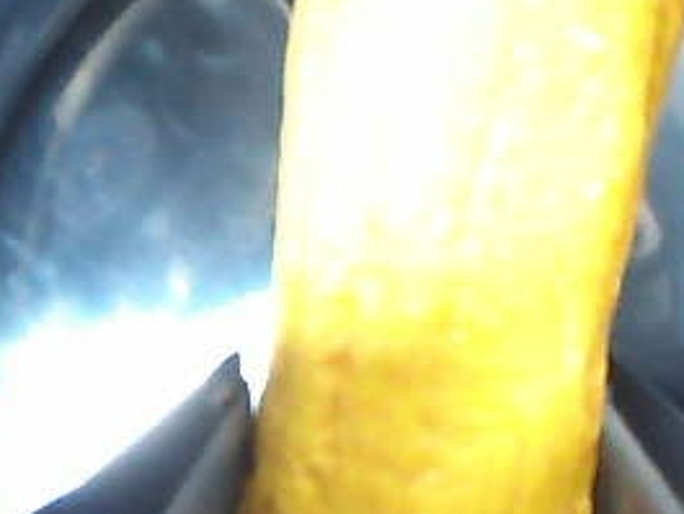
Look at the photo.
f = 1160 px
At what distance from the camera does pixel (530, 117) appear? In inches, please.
Around 4.1 in.
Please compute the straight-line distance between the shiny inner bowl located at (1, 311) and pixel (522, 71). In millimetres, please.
Around 108 mm.
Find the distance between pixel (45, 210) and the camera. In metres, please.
Around 0.186 m.
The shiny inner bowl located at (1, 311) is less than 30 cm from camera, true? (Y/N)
Y.
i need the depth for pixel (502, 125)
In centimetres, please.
Around 10.3 cm.
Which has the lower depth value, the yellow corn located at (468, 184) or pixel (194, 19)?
The yellow corn located at (468, 184).
